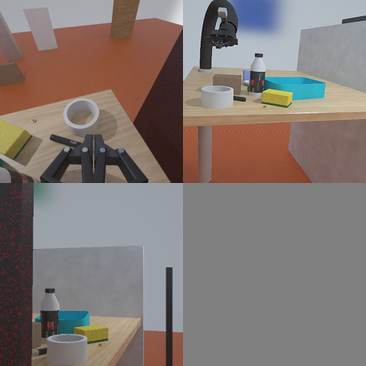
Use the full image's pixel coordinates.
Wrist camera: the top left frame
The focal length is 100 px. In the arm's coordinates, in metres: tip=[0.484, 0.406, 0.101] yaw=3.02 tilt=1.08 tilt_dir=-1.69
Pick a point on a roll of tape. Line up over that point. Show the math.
Roll of tape: at (79, 106)
Going straight down, the gripper lands at: (94, 167)
Offset right in the picture ≈ -0.044 m
Offset up in the picture ≈ 0.150 m
Picture right, in the arm's axes = (cos(yaw), sin(yaw)) = (cos(3.02), sin(3.02)) = (-0.993, 0.121)
Picture up, in the arm's axes = (-sin(yaw), cos(yaw)) = (-0.121, -0.993)
Move = offset right * picture right + offset up * picture up = -0.044 * (-0.993, 0.121) + 0.150 * (-0.121, -0.993) = (0.026, -0.154) m
Goal = tip + move = (0.484, 0.406) + (0.026, -0.154) = (0.510, 0.252) m
Distance to move = sqrt(0.026^2 + (-0.154)^2) = 0.156 m
Lined up to begin with (within 0.02 m)? 0.156 >= 0.02, so no
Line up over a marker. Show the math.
Marker: at (65, 141)
Going straight down, the gripper lands at: (94, 167)
Offset right in the picture ≈ -0.071 m
Offset up in the picture ≈ 0.050 m
Picture right, in the arm's axes = (cos(yaw), sin(yaw)) = (cos(3.02), sin(3.02)) = (-0.993, 0.121)
Picture up, in the arm's axes = (-sin(yaw), cos(yaw)) = (-0.121, -0.993)
Move = offset right * picture right + offset up * picture up = -0.071 * (-0.993, 0.121) + 0.050 * (-0.121, -0.993) = (0.064, -0.058) m
Goal = tip + move = (0.484, 0.406) + (0.064, -0.058) = (0.548, 0.348) m
Distance to move = sqrt(0.064^2 + (-0.058)^2) = 0.086 m
Lined up to begin with (within 0.02 m)? 0.086 >= 0.02, so no
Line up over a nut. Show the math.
Nut: at (33, 119)
Going straight down, the gripper lands at: (94, 167)
Offset right in the picture ≈ -0.181 m
Offset up in the picture ≈ 0.115 m
Picture right, in the arm's axes = (cos(yaw), sin(yaw)) = (cos(3.02), sin(3.02)) = (-0.993, 0.121)
Picture up, in the arm's axes = (-sin(yaw), cos(yaw)) = (-0.121, -0.993)
Move = offset right * picture right + offset up * picture up = -0.181 * (-0.993, 0.121) + 0.115 * (-0.121, -0.993) = (0.166, -0.136) m
Goal = tip + move = (0.484, 0.406) + (0.166, -0.136) = (0.650, 0.270) m
Distance to move = sqrt(0.166^2 + (-0.136)^2) = 0.215 m
Lined up to begin with (within 0.02 m)? 0.215 >= 0.02, so no
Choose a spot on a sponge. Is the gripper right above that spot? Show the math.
Sponge: at (12, 139)
Going straight down, the gripper lands at: (94, 167)
Offset right in the picture ≈ -0.185 m
Offset up in the picture ≈ 0.044 m
Picture right, in the arm's axes = (cos(yaw), sin(yaw)) = (cos(3.02), sin(3.02)) = (-0.993, 0.121)
Picture up, in the arm's axes = (-sin(yaw), cos(yaw)) = (-0.121, -0.993)
Move = offset right * picture right + offset up * picture up = -0.185 * (-0.993, 0.121) + 0.044 * (-0.121, -0.993) = (0.178, -0.066) m
Goal = tip + move = (0.484, 0.406) + (0.178, -0.066) = (0.662, 0.340) m
Distance to move = sqrt(0.178^2 + (-0.066)^2) = 0.190 m
Lined up (within 0.02 m)? 0.190 >= 0.02, so no
